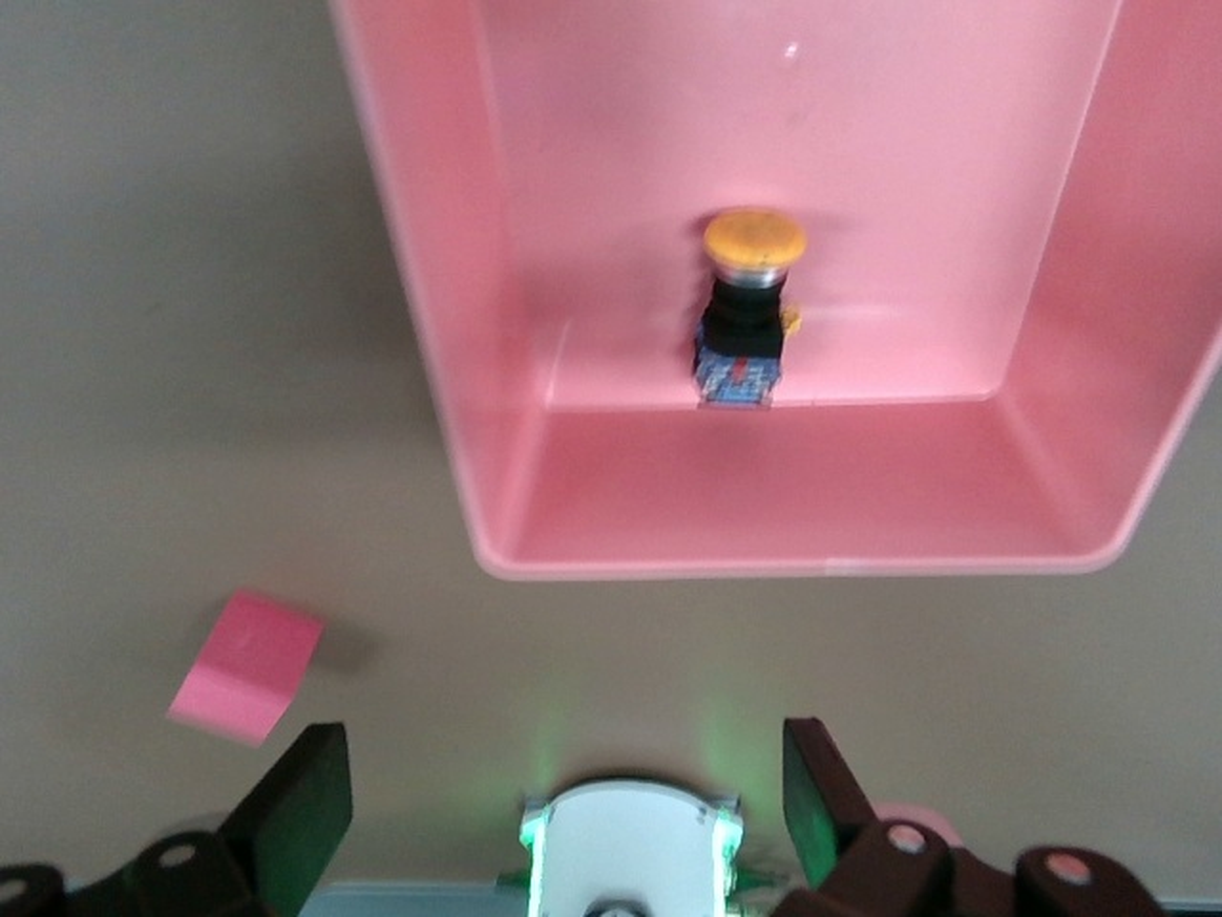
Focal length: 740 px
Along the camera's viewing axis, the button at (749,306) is 294 mm out.
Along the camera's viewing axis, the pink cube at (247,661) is 450 mm out.
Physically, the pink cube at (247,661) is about 86 mm in length.
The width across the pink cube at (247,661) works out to 60 mm.
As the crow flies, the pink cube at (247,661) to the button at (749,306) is 369 mm.
